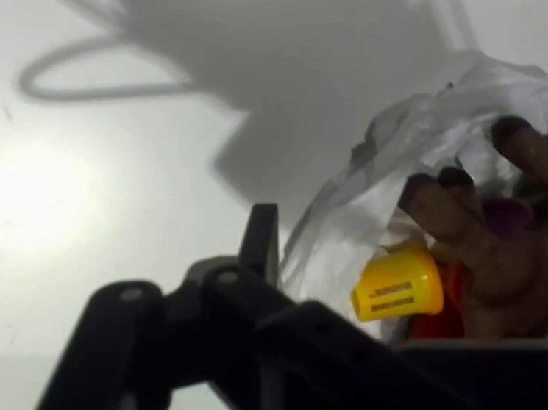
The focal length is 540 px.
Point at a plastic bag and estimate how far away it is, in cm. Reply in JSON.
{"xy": [426, 135], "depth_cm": 31.8}
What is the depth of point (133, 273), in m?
0.34
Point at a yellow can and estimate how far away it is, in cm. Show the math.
Position in the image: (397, 291)
Edge pixels: (355, 286), (440, 277)
Span in the image = √((440 − 355)² + (286 − 277)²) = 85 px
Actual span ≈ 5.2 cm
Depth = focal length × actual span ÷ span in the image = 540 × 5.2 ÷ 85 = 33.0 cm
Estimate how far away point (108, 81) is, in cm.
32.6
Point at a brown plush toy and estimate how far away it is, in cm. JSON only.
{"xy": [518, 291], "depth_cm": 27.8}
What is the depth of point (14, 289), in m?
0.33
